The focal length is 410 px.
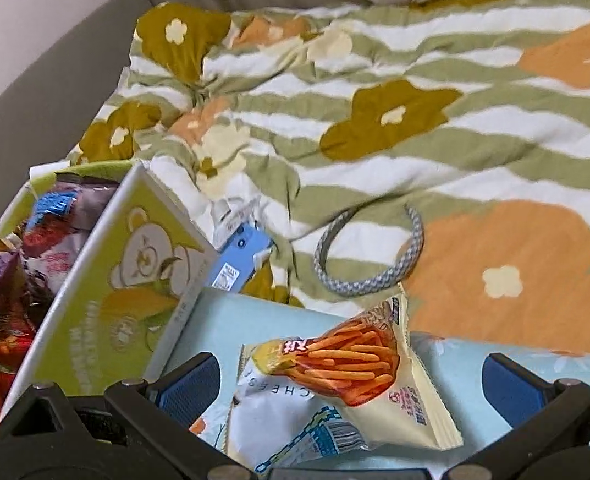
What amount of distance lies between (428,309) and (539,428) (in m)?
0.395

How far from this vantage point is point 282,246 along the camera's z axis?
0.599 m

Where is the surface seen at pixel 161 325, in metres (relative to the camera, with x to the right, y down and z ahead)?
(-0.106, 0.065, 0.307)

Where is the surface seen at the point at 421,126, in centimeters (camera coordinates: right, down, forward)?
(20.0, -18.6, 62.2)

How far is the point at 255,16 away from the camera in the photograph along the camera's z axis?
110.1cm

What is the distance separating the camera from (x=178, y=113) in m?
1.097

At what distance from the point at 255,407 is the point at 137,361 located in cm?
14.5

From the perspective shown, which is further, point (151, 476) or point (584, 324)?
point (584, 324)

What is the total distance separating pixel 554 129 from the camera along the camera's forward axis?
1.641 ft

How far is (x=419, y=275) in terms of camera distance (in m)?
0.476

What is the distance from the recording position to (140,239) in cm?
28.2

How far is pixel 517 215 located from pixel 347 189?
0.250m

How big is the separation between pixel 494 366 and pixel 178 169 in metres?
0.776

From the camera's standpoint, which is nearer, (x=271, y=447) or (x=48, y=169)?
(x=271, y=447)

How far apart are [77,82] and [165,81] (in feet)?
1.276

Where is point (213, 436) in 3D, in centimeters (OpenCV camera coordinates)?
(-6.0, 13.5, 25.8)

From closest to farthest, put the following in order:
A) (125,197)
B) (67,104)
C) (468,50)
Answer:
(125,197) < (468,50) < (67,104)

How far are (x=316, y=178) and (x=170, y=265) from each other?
394 mm

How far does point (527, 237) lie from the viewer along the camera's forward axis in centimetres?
43.5

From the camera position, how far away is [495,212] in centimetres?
47.6

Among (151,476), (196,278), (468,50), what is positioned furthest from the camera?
(468,50)

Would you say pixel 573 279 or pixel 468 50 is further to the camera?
pixel 468 50

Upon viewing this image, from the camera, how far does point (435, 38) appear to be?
777 mm
